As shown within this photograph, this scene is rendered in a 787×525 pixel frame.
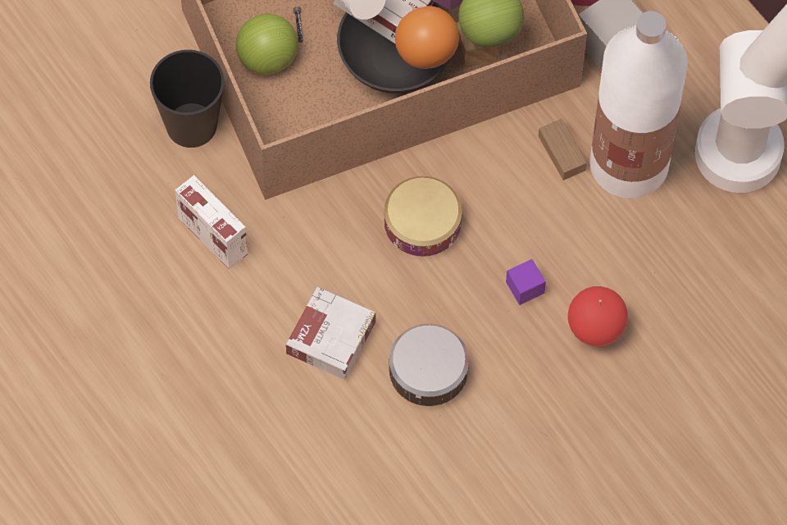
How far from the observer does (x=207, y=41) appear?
11.699 ft

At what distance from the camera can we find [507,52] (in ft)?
11.974

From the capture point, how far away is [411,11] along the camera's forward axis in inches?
138.92

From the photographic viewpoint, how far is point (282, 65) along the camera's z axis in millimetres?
3600

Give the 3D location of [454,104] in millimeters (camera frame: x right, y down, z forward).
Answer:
(67, -173, 3550)

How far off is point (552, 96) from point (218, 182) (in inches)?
15.27

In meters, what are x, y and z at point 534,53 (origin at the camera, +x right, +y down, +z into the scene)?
(0.154, -0.227, 3.519)

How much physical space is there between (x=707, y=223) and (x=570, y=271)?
6.41 inches

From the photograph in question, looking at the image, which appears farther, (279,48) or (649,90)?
(279,48)

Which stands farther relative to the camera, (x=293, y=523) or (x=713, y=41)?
(x=713, y=41)

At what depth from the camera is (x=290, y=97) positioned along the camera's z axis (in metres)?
3.624

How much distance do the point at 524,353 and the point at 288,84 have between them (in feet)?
1.370

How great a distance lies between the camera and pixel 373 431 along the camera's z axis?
3454mm

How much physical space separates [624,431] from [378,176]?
0.402 metres

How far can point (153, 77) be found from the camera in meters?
3.525

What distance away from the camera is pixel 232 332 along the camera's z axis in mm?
3503
